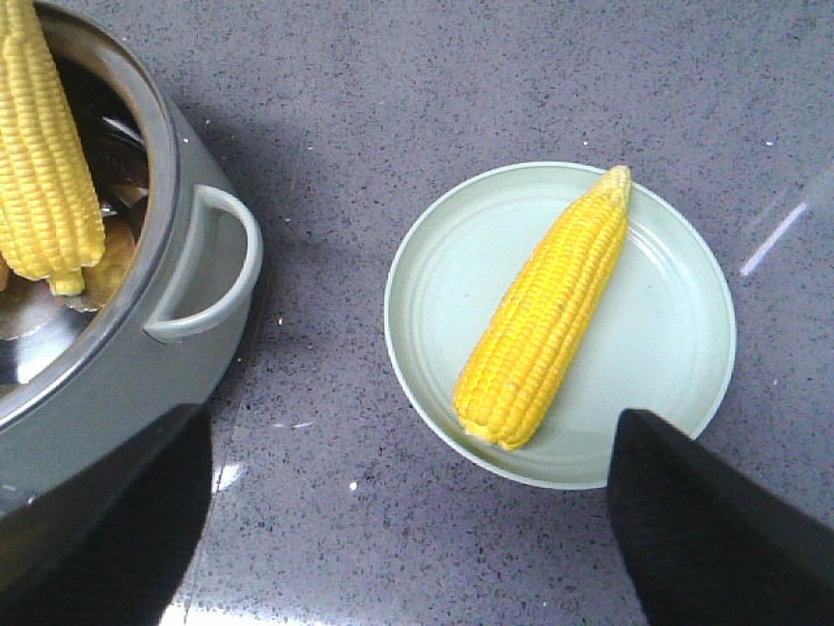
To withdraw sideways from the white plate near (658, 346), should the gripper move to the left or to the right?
Left.
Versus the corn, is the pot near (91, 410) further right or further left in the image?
Left.
